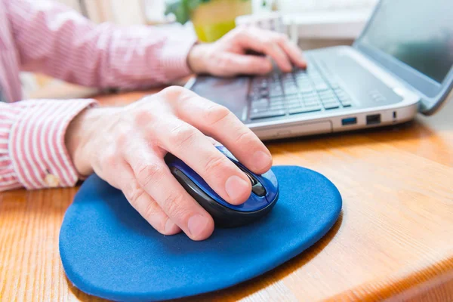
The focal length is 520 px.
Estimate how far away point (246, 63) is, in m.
0.762
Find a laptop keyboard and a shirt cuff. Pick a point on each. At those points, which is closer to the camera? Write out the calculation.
Laptop keyboard: pixel (295, 93), depth ≈ 59.9 cm
Shirt cuff: pixel (44, 143), depth ≈ 54.3 cm
Comparison: 54.3 < 59.9
Closer: shirt cuff
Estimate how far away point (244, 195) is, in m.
0.398
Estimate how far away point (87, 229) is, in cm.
43.5
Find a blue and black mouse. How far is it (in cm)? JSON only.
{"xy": [221, 206], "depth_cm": 40.0}
